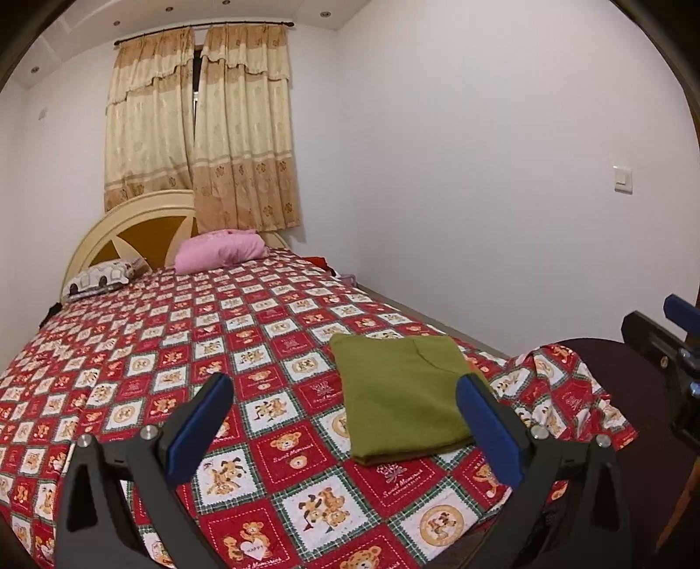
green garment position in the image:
(x=403, y=394)
